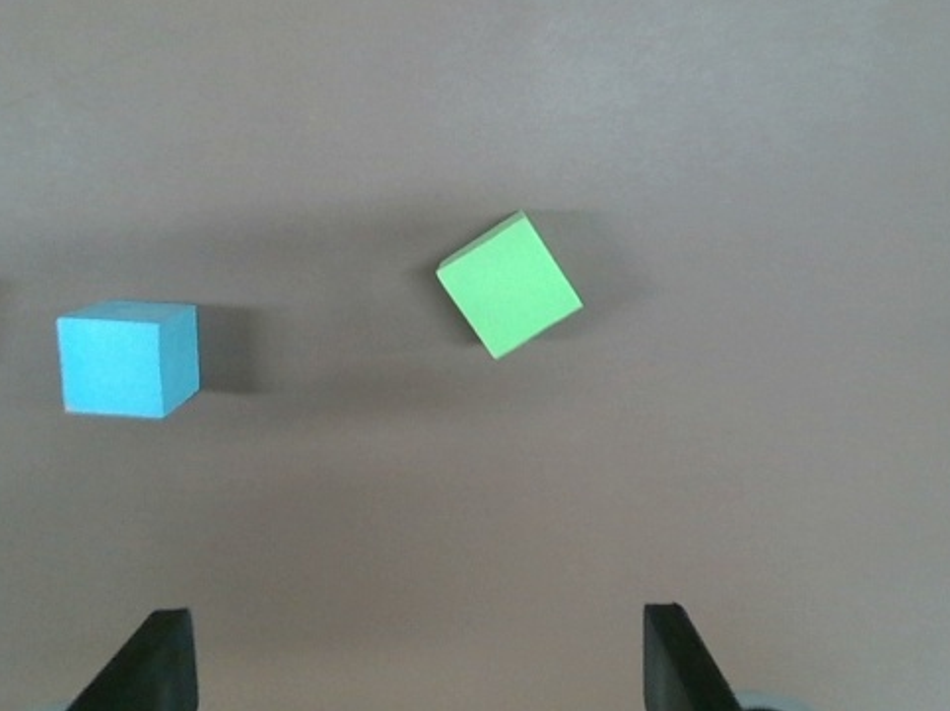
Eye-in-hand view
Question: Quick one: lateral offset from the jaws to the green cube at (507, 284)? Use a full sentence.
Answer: The lateral move that lines the hand up with the green cube at (507, 284) is 3.3 centimeters to the right.

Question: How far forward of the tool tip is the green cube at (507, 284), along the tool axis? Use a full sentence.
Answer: Looking down the gripper's axis, the fingertips are behind the green cube at (507, 284) by 27.1 centimeters.

